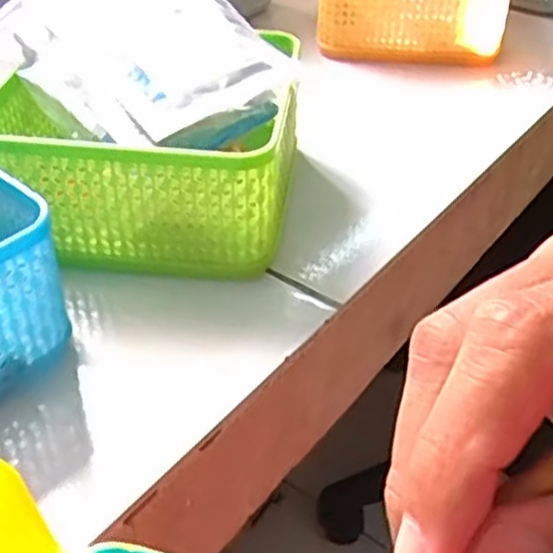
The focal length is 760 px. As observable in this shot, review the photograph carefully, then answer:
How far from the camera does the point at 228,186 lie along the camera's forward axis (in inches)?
12.07

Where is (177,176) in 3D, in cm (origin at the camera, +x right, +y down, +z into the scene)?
(-3.9, -4.0, 30.6)

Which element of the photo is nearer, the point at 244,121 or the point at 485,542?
the point at 485,542

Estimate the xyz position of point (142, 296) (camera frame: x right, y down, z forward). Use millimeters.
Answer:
(-58, 8, 337)

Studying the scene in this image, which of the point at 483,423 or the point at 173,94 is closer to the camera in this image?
the point at 483,423

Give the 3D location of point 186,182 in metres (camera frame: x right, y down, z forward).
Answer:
(-0.036, -0.038, 0.307)

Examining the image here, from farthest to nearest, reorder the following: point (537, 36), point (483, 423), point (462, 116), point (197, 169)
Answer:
point (537, 36) → point (462, 116) → point (197, 169) → point (483, 423)

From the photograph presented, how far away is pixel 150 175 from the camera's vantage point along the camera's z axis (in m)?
0.307

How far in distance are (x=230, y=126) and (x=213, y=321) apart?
0.085 m

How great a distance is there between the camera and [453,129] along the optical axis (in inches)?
21.08

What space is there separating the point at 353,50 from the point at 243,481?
0.312 metres

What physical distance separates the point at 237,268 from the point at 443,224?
117 millimetres

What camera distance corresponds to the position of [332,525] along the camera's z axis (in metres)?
1.088

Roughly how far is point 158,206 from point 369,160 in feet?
0.935

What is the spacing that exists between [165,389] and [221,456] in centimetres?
4.2

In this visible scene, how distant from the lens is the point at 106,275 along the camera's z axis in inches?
13.39

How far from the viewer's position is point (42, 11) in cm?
35.6

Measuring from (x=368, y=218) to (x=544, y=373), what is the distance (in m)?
0.474

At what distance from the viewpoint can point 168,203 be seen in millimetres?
315

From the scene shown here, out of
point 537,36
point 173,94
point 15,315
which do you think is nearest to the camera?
point 15,315

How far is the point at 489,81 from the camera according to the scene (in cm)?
50.0

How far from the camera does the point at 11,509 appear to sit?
193 millimetres

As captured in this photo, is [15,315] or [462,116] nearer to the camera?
[15,315]
